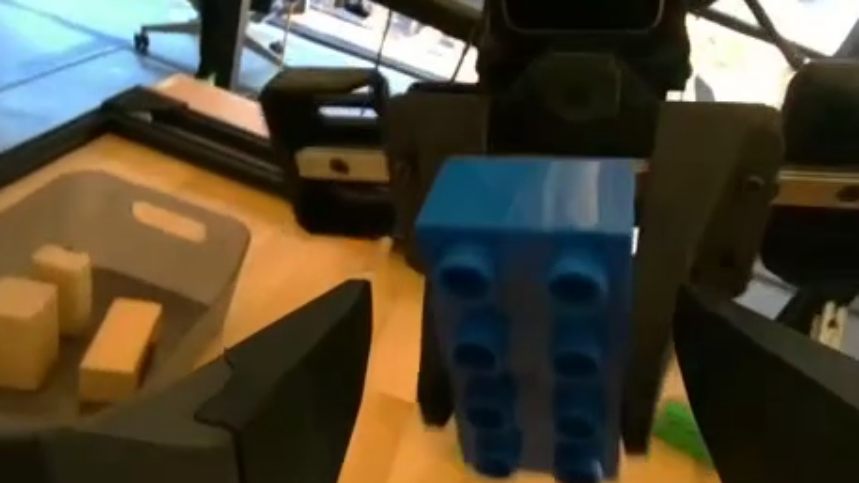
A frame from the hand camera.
[request] Estimate the left/right move needed to align the gripper with the blue block at <525, 224>. Answer in a sentence.
[reply] The off-center distance of the blue block at <525, 224> from the gripper centerline is 0.2cm to the left.
[request] Estimate the left/right move needed to align the gripper with the pale tan block at <15, 312>. Answer in a sentence.
[reply] The off-center distance of the pale tan block at <15, 312> from the gripper centerline is 27.3cm to the left.
[request] How far must you still advance to be level with the pale tan block at <15, 312>? Answer in a sentence.
[reply] The along-axis distance from the fingertips to the pale tan block at <15, 312> works out to 20.7cm.
